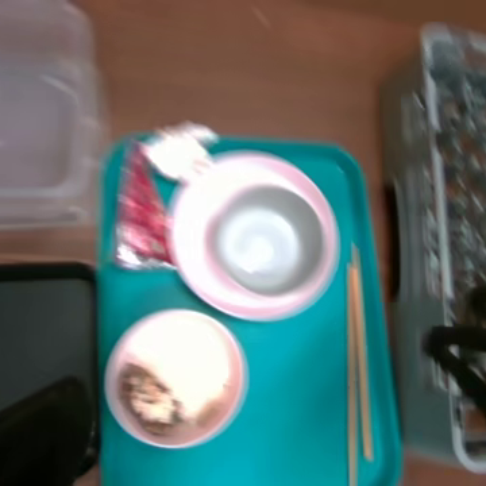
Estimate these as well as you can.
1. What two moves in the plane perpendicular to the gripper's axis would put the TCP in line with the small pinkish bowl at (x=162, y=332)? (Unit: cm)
left 13cm / down 19cm
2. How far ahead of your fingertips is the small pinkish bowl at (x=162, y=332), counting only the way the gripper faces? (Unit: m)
around 0.27m
